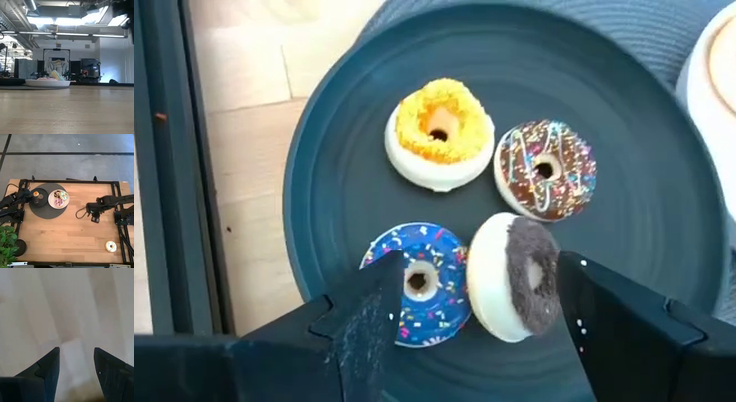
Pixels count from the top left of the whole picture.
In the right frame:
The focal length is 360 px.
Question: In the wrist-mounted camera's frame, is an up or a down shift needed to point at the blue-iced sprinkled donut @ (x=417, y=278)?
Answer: down

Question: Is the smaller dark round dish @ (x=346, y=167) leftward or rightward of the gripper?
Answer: left

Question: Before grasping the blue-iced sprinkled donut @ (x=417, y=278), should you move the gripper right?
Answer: no

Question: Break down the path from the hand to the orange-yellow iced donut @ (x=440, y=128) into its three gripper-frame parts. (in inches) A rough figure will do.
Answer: left: 0 inches / up: 1 inch / forward: 3 inches

